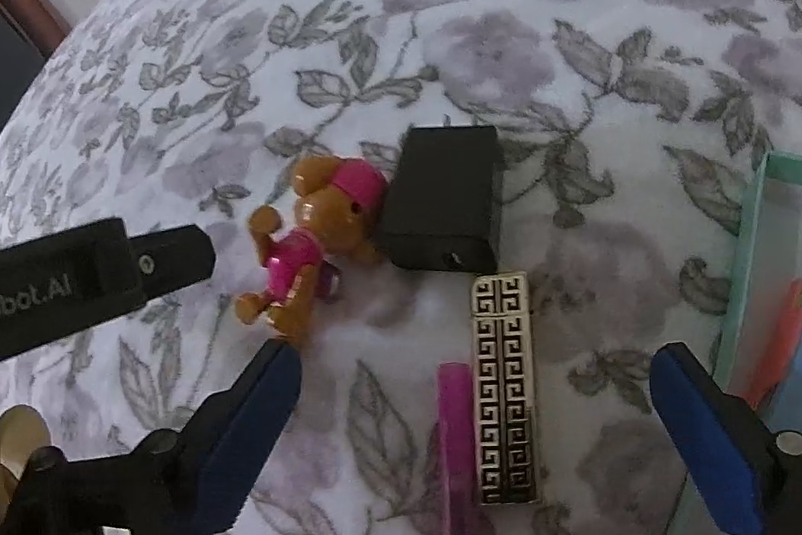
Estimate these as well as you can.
Hey, how wide's the patterned bar at (506, 388)? In cm, please. Format: JSON

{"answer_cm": 2}

Let me know the depth of the patterned bar at (506, 388). In cm, please. Format: JSON

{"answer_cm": 14}

